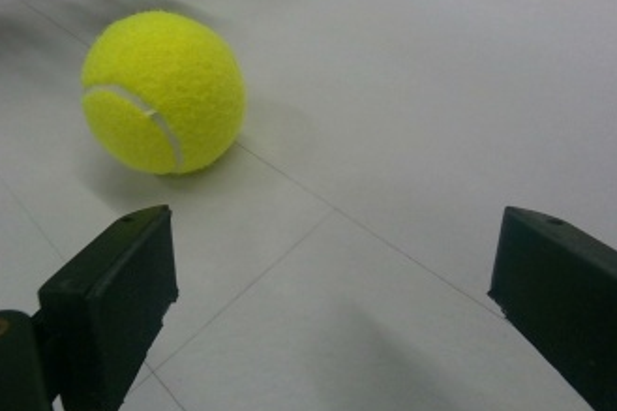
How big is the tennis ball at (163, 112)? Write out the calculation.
Physical span ~ 6.3 cm
Edge pixels: (163, 12), (163, 173)
Apparent span = 173 - 12 = 161 px
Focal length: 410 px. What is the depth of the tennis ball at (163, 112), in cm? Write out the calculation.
Depth = focal length * physical span / apparent span = 410 * 6.3 / 161 = 16.0 cm
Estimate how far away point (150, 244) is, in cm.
8.2
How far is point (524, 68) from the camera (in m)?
0.231
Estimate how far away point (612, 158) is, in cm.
18.4
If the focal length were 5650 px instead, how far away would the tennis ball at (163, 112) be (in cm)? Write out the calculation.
Depth = focal length * physical span / apparent span = 5650 * 6.3 / 161 = 221.1 cm
